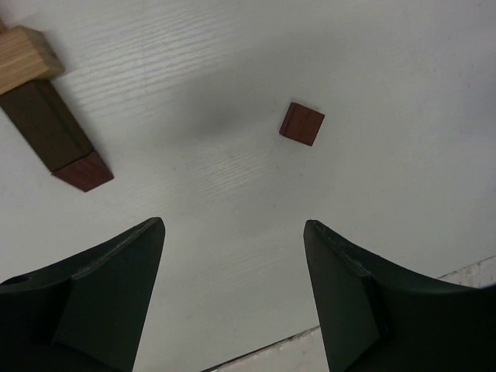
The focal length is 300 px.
After rotating this photo by 360 degrees, is the reddish-brown block @ (302, 123) to the right or left of the tan block @ (28, 58)? -> Right.
After a horizontal mirror of the image, is the tan block @ (28, 58) found to the right or left of the reddish-brown block @ (302, 123)? -> Right.
Turn the image a quarter turn anticlockwise: which of the tan block @ (28, 58) or the reddish-brown block @ (302, 123) is then nearer the right-hand edge? -> The reddish-brown block.
Treating the image as a 2D array with row 0 at the bottom, is the reddish-brown block @ (302, 123) in a lower-numbered row than the tan block @ (28, 58)? -> Yes.
